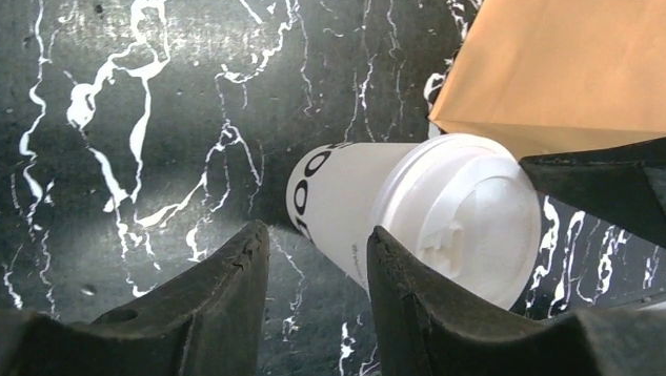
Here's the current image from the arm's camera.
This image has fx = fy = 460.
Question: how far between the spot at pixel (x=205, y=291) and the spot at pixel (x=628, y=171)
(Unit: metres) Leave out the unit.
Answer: 0.142

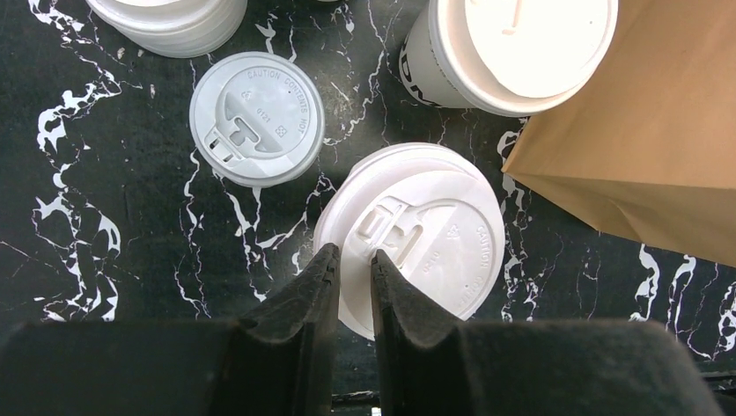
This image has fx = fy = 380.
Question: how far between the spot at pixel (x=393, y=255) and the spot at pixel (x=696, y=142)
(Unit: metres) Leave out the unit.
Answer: 0.141

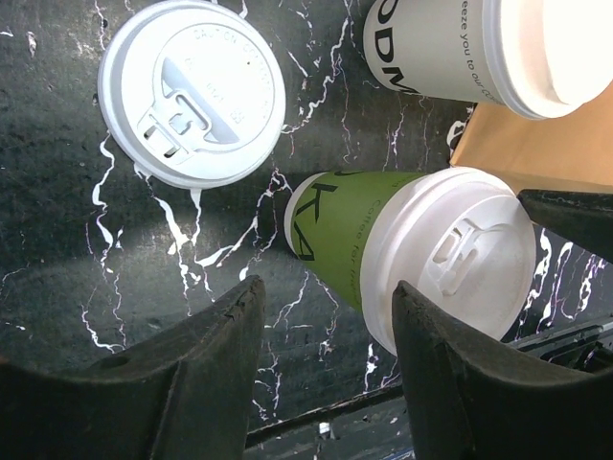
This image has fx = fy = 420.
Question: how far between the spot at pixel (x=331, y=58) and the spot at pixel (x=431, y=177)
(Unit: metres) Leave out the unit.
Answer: 0.122

